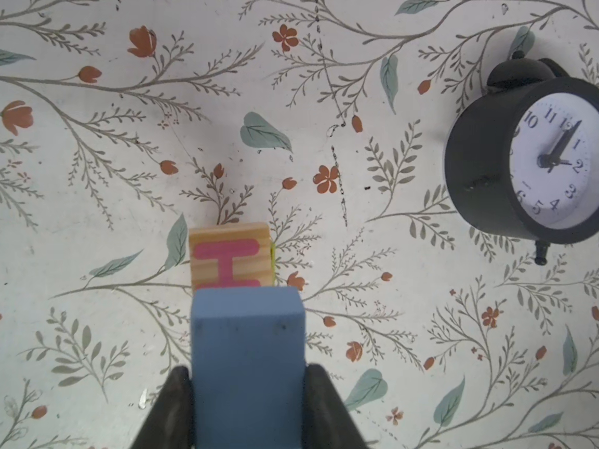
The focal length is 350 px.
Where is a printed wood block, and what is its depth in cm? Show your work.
Location: (229, 249)
Edge pixels: (190, 258), (271, 253)
Size in the image = √((271 - 190)² + (258 - 253)²) = 81 px
Actual size ≈ 2.9 cm
Depth = focal length · actual size / size in the image = 350 · 2.9 / 81 = 12.5 cm
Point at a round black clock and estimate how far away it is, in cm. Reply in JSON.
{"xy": [537, 145], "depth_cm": 20.1}
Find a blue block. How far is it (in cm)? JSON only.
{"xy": [247, 322], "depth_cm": 8.8}
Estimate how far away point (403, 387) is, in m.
0.22
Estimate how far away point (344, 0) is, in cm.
21.1
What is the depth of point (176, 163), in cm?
19.7
